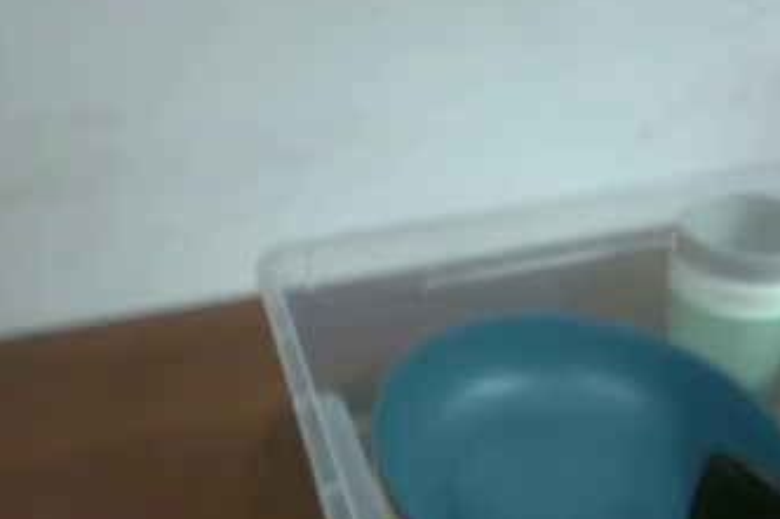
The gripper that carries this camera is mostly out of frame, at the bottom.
Operator: fingertips to the blue bowl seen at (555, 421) under 71 cm?
(a) No
(b) Yes
Robot: (b) Yes
Operator: If the hand keeps moving straight where it points, how far until the fingertips are level with the cup?
(a) 12.5 cm
(b) 20.1 cm
(c) 32.3 cm
Robot: (c) 32.3 cm
Operator: is the cup on the gripper's right side
(a) No
(b) Yes
Robot: (b) Yes
